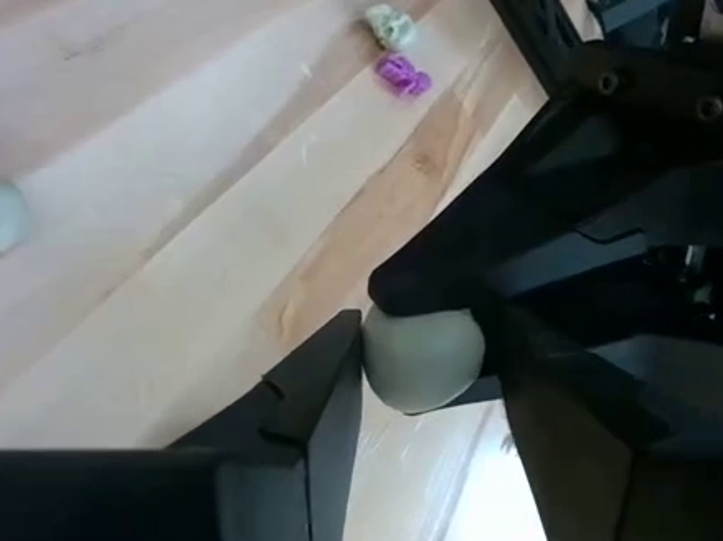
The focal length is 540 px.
Q: distance camera the cream trinket near [421, 358]
Answer in a sentence.
A: Its depth is about 9.7 cm.
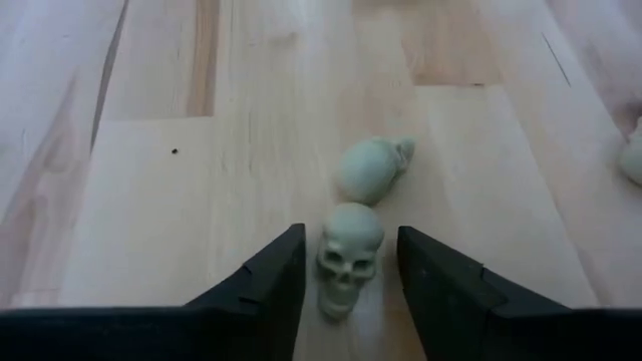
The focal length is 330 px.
Q: distance camera the pale cream-green skull near [350, 254]
Answer in a sentence.
A: Its depth is about 9.6 cm.
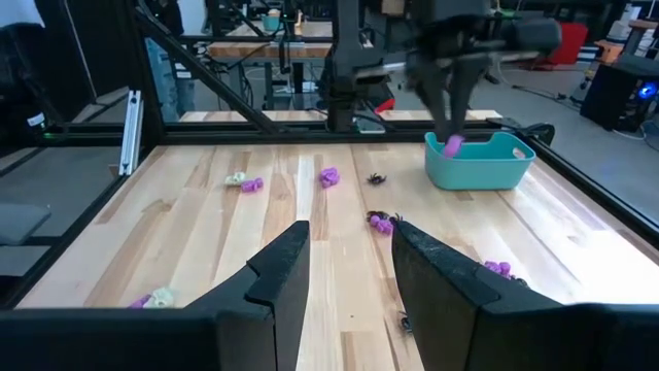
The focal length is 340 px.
Q: distance camera the teal tray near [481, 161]
Answer in a sentence.
A: Its depth is about 48.4 cm.
